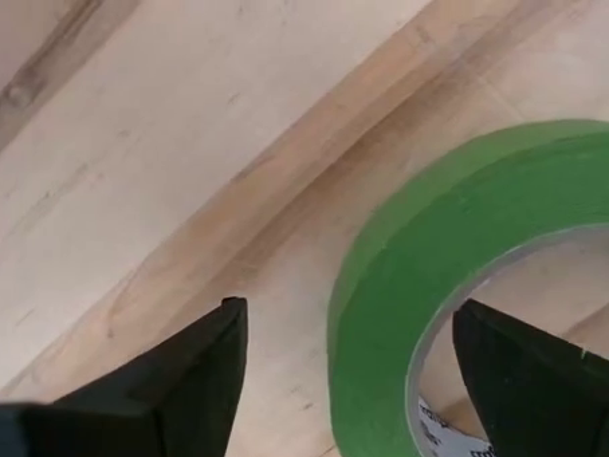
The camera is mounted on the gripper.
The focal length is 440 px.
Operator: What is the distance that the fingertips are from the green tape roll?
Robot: 0.054 m
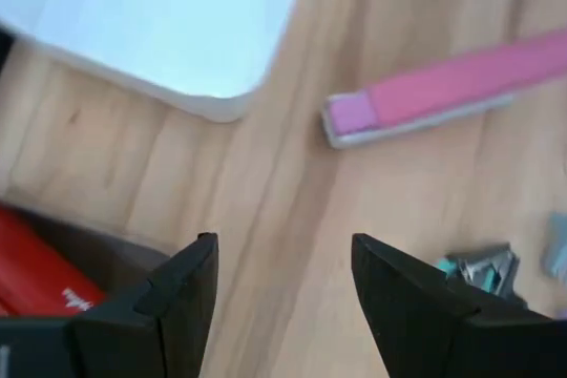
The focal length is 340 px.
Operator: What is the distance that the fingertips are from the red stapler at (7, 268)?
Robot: 0.175 m
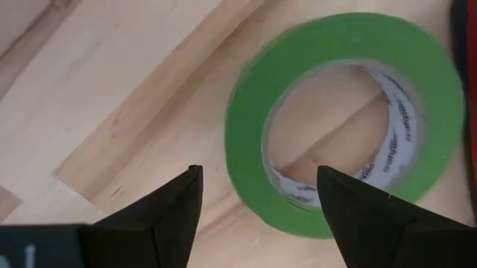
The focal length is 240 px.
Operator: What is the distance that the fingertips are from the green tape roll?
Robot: 0.075 m
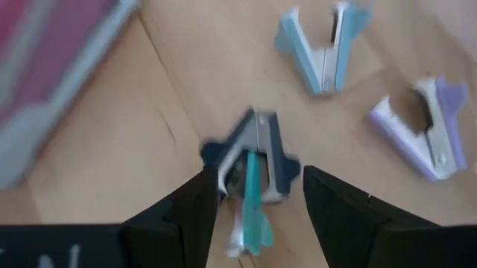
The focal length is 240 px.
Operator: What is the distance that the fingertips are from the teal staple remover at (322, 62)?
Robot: 0.086 m
